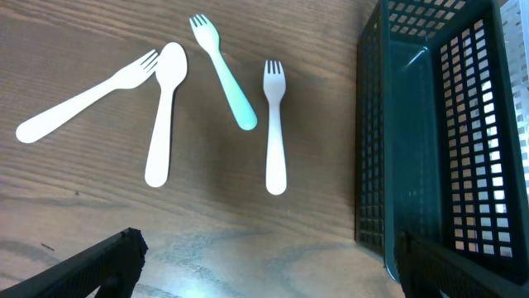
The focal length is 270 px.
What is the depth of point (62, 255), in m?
0.251
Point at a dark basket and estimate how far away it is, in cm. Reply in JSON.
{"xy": [440, 183], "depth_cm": 31.0}
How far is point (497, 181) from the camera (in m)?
0.245
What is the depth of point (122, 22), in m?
0.314
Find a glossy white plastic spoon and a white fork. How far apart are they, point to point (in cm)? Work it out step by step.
Glossy white plastic spoon: pixel (171, 69), depth ≈ 30.3 cm
White fork: pixel (274, 82), depth ≈ 31.5 cm
Difference in the image plane ≈ 11.8 cm
Depth difference = 31.5 − 30.3 = 1.2 cm
Straight-line distance = √(difference in the image plane² + depth difference²) = √(11.8² + 1.2²) = 11.9 cm
